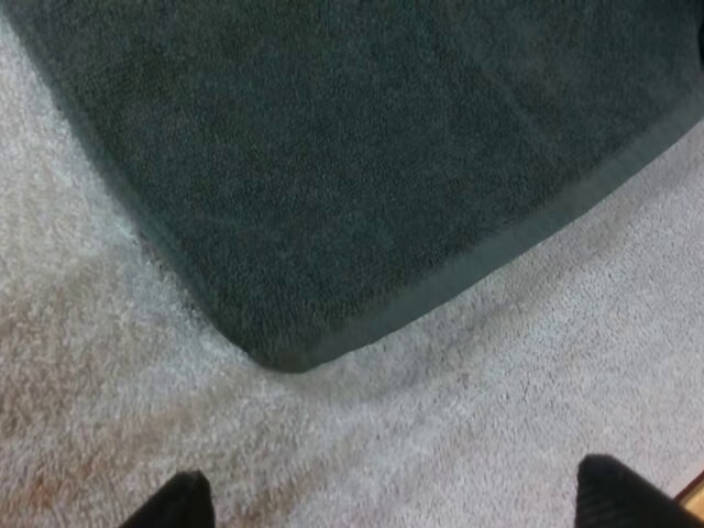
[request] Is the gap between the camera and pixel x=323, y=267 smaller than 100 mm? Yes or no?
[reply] No.
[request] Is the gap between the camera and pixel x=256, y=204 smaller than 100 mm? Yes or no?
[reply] No.
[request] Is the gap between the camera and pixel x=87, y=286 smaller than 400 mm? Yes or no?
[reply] Yes.
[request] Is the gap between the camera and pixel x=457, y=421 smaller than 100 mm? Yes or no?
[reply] No.
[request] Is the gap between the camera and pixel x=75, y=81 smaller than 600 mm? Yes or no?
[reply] Yes.
